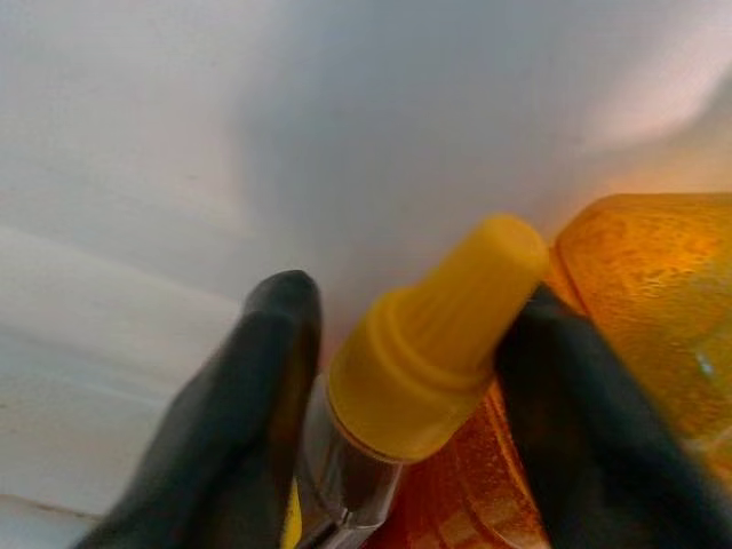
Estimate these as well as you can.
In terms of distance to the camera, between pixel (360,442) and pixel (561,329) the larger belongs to pixel (360,442).
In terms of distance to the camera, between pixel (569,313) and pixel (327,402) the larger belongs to pixel (327,402).
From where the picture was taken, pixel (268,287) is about 85mm away.
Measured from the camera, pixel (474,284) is 73mm away.
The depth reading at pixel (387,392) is 79mm.
